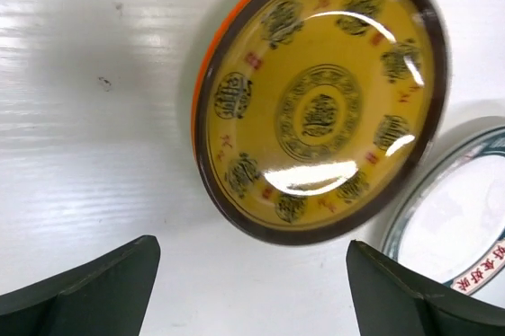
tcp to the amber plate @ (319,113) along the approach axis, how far roughly 0.081 meters
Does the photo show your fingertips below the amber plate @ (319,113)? yes
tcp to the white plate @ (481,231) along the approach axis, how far roughly 0.107 meters
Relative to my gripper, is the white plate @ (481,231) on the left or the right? right
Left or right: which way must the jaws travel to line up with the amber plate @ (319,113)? right
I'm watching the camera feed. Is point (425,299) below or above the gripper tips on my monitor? below
